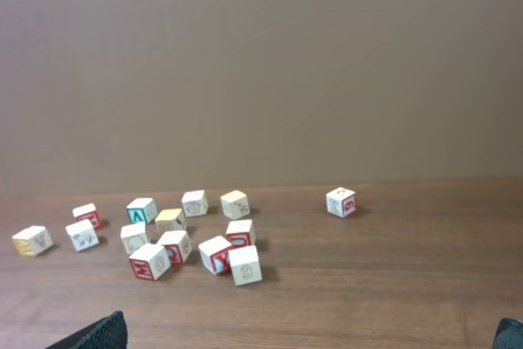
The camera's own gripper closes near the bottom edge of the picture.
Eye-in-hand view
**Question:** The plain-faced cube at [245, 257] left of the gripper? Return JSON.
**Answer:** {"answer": true}

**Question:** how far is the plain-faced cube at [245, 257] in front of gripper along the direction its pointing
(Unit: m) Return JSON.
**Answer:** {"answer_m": 0.278}

